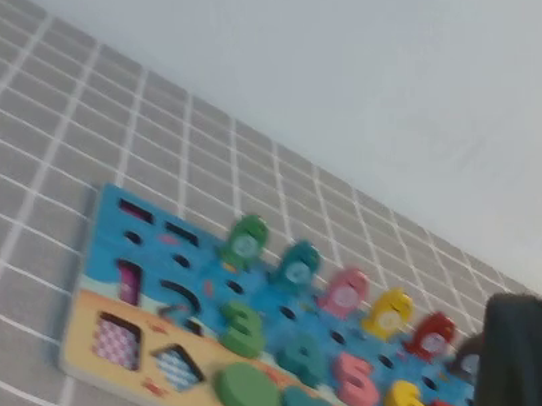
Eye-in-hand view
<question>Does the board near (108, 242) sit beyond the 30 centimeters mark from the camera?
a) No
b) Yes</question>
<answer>b)</answer>
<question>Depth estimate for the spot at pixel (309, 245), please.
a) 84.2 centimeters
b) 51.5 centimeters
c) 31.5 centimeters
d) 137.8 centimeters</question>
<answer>b)</answer>
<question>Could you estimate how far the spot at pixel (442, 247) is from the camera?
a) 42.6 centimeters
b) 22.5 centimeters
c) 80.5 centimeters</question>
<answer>c)</answer>
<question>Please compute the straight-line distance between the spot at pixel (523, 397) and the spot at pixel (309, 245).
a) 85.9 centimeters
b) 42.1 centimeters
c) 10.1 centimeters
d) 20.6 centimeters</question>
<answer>b)</answer>
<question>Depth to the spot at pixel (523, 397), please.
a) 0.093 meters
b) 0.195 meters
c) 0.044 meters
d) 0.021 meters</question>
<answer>a)</answer>
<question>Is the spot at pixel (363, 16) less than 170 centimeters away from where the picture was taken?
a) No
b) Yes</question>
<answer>b)</answer>
